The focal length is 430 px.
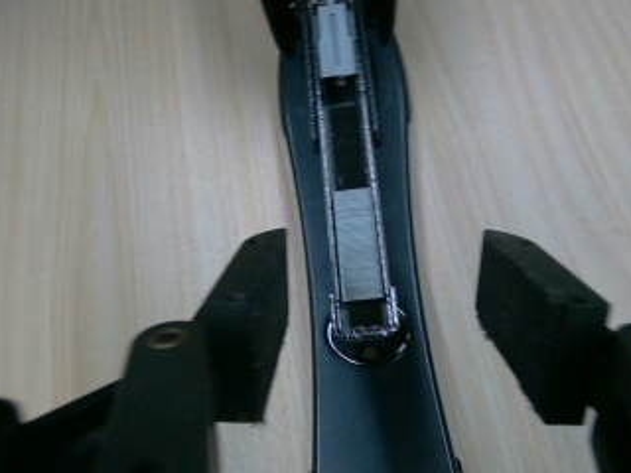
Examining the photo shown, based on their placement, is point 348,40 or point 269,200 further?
point 269,200

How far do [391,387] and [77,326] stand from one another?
0.126m

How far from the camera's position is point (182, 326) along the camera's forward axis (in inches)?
2.87

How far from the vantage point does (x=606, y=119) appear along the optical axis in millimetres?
165

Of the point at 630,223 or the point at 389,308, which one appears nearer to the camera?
the point at 389,308

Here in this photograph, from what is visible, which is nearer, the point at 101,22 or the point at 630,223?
the point at 630,223

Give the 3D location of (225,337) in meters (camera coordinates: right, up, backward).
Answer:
(-0.015, -0.017, -0.074)

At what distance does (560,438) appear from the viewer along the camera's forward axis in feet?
0.457

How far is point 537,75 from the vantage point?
0.174 metres

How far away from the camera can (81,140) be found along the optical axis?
20.0cm

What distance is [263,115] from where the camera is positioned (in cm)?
18.9

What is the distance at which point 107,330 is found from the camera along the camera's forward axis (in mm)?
174

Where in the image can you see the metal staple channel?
[357,237]

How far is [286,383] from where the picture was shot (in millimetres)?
158

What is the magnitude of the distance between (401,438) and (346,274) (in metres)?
0.057

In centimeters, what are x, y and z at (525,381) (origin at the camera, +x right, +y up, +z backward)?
(3.9, -2.7, -7.7)

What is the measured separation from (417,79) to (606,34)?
0.084 meters
